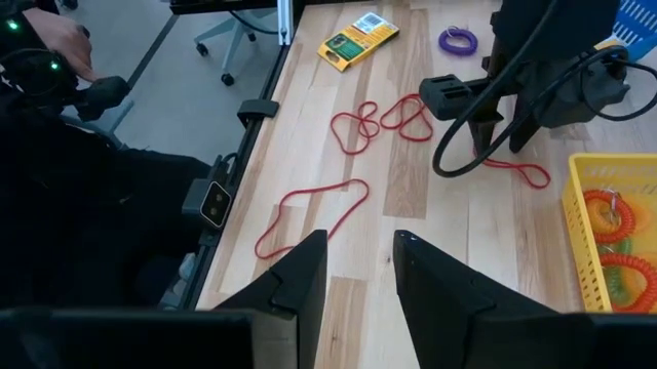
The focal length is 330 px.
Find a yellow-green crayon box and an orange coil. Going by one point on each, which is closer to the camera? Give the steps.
Yellow-green crayon box: pixel (347, 47), depth ≈ 50.9 cm
Orange coil: pixel (606, 237), depth ≈ 29.6 cm
Compare the depths: 29.6 < 50.9
Closer to the camera: orange coil
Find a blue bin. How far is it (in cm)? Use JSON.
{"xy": [634, 26], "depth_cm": 39.7}
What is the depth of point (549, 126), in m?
0.28
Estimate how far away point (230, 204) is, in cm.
40.7
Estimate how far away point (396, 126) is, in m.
0.43
